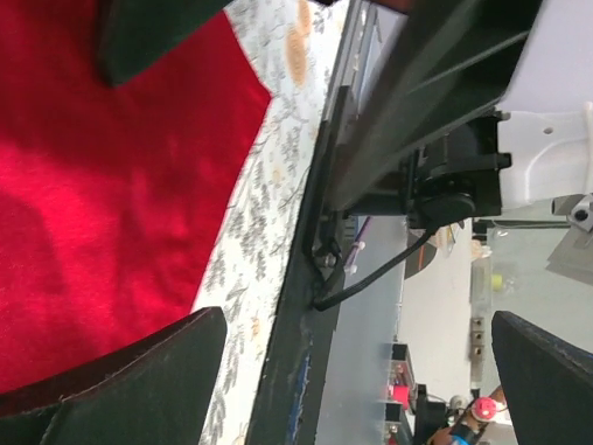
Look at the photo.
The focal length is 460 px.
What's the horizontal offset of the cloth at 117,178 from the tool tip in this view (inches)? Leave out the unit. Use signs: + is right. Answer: -3.2
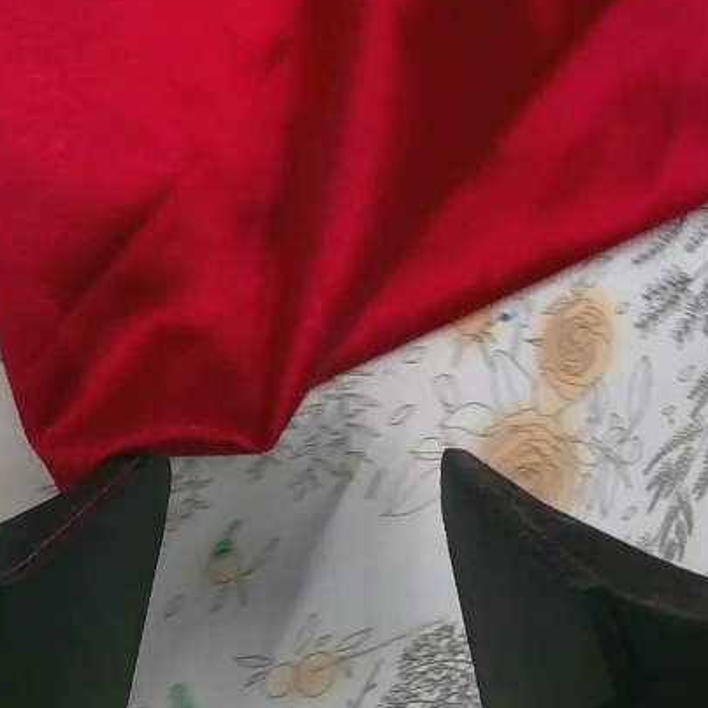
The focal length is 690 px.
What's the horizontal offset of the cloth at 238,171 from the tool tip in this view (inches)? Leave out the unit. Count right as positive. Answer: -0.5
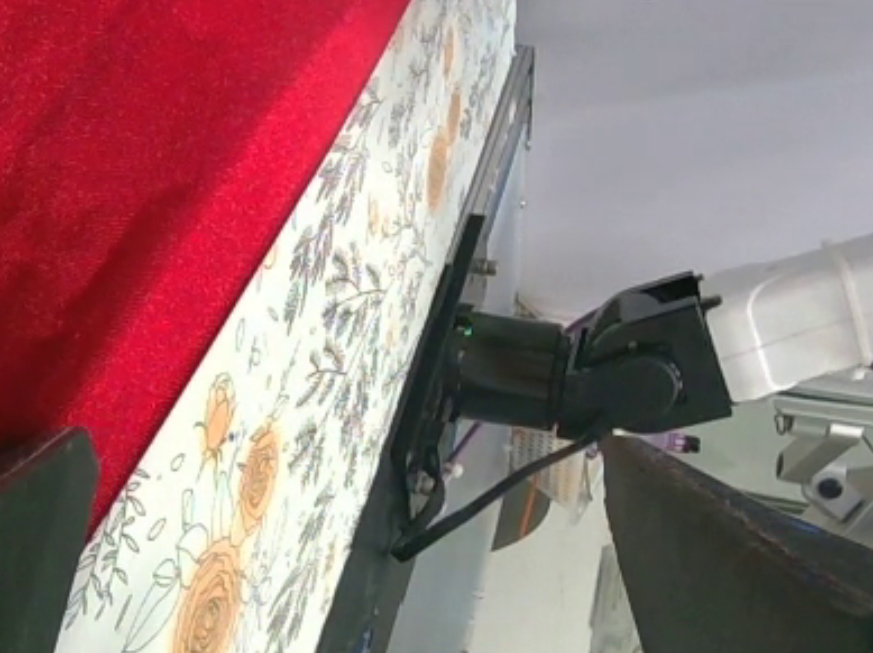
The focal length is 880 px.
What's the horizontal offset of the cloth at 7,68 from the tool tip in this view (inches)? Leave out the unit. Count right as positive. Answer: -1.9
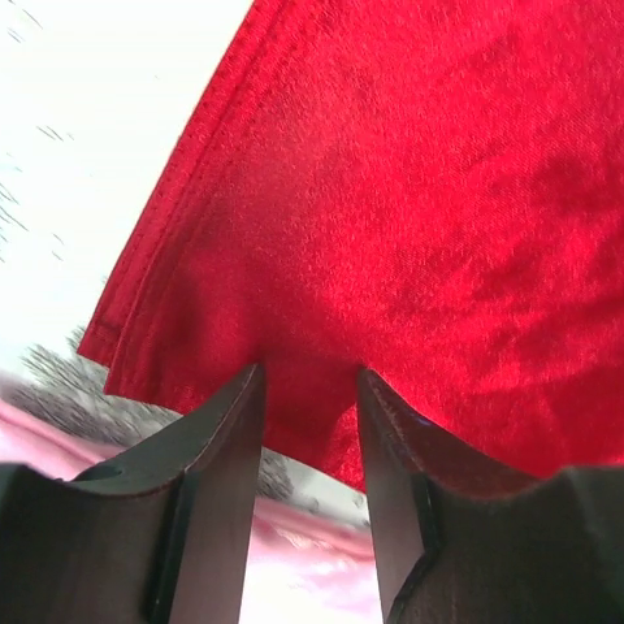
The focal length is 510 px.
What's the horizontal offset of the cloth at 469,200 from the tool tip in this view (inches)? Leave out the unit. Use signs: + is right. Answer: 1.7
